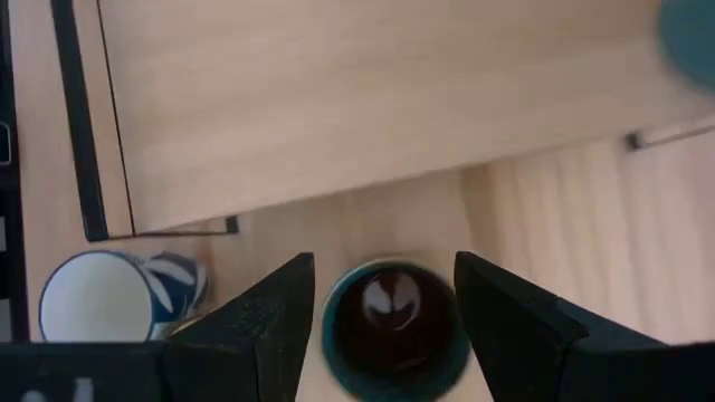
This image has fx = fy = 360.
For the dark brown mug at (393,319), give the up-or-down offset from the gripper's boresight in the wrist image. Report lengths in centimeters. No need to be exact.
Around 16 centimeters down, I think.
